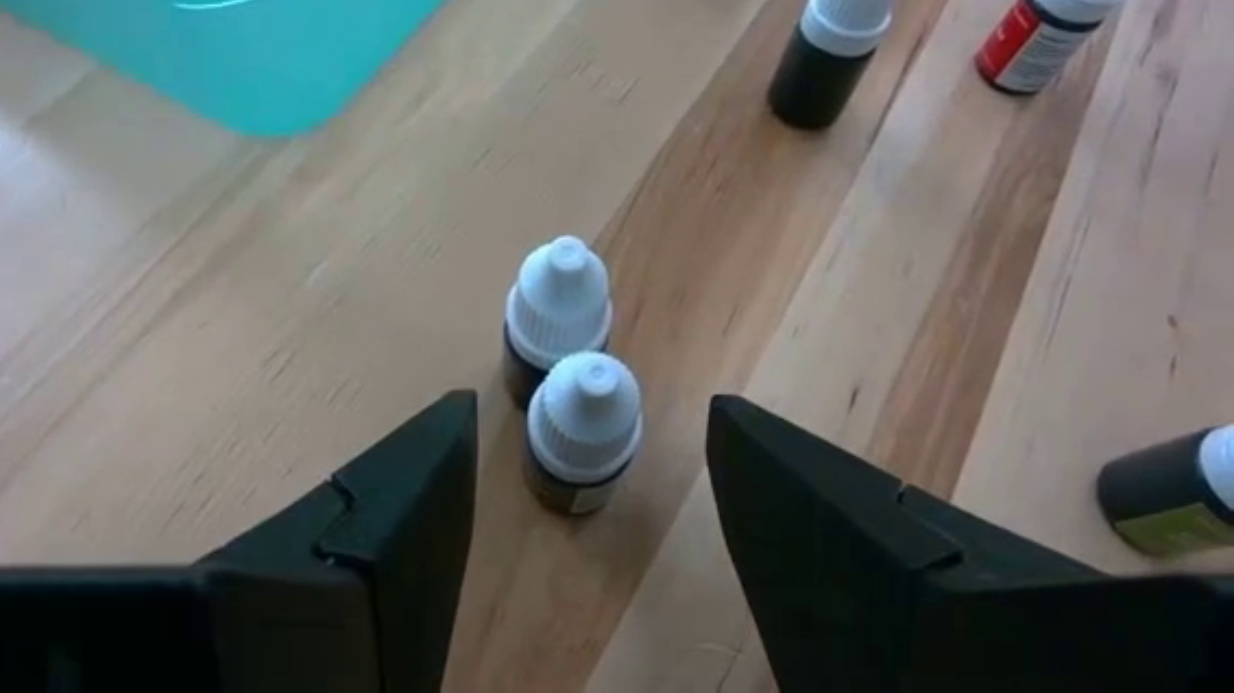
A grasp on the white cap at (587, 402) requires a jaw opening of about 1.7 cm.
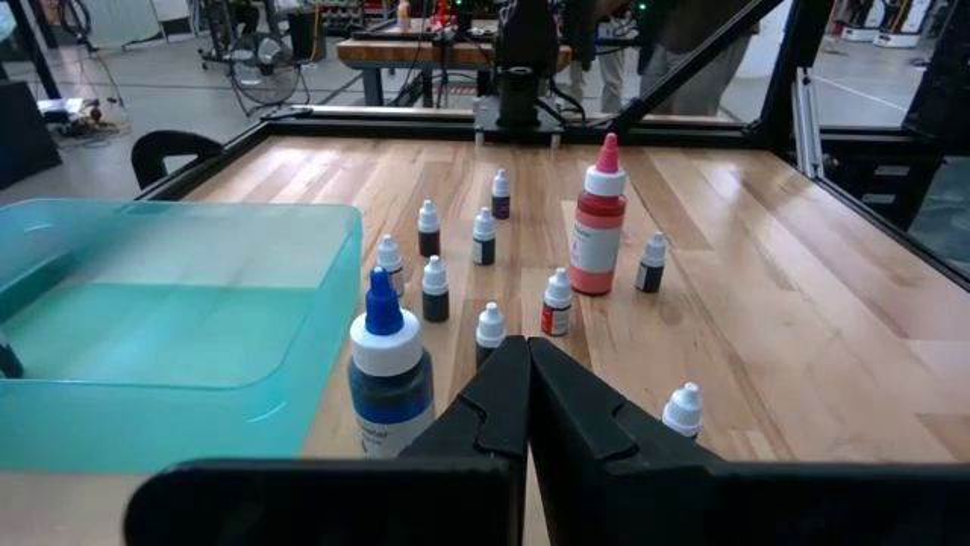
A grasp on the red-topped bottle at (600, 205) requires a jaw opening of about 3.5 cm.
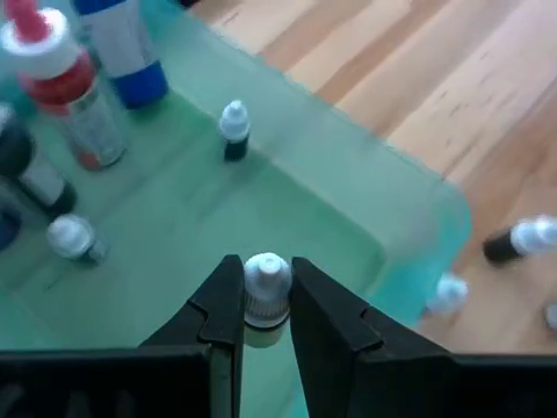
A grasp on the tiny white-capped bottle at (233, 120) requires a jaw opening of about 1.7 cm.
